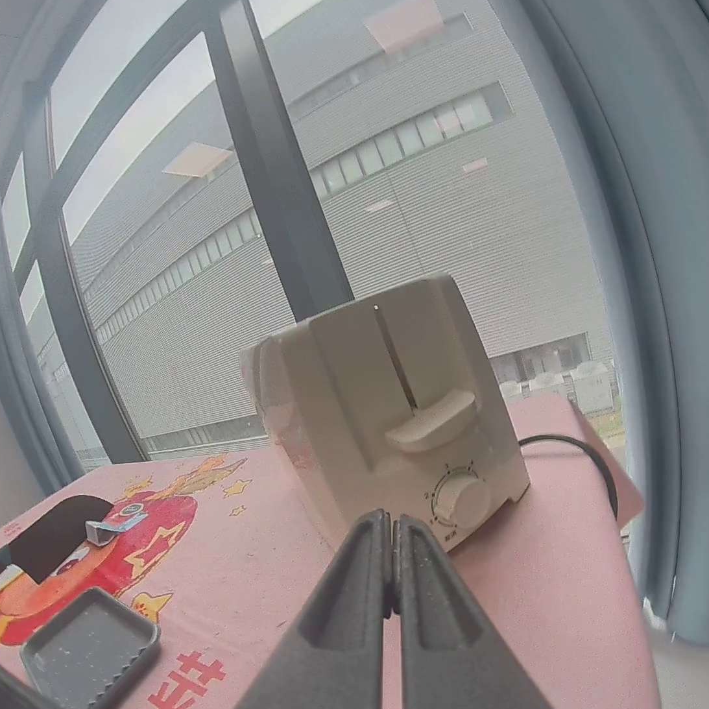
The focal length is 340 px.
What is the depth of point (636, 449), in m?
0.461
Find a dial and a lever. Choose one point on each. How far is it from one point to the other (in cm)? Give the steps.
Dial: at (451, 492), depth ≈ 17.0 cm
Lever: at (431, 420), depth ≈ 17.2 cm
Gap in the image plane ≈ 4.1 cm
Depth gap = 17.2 − 17.0 = 0.2 cm
Distance = √(gap in the image plane² + depth gap²) = √(4.1² + 0.2²) = 4.1 cm
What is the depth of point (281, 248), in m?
0.681
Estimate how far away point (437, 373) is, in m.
0.188
